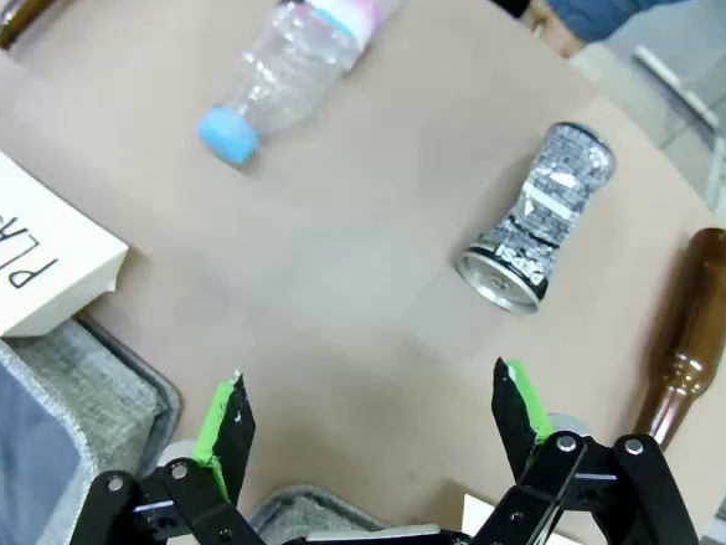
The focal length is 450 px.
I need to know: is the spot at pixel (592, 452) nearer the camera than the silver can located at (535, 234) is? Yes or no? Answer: yes
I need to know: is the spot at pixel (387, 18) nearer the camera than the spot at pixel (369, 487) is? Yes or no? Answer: no
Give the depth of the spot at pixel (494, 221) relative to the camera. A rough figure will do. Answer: approximately 254 millimetres
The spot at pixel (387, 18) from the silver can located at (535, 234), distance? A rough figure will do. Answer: approximately 169 millimetres
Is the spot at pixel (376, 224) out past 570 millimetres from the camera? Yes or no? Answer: no
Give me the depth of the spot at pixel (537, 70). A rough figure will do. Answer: approximately 267 millimetres
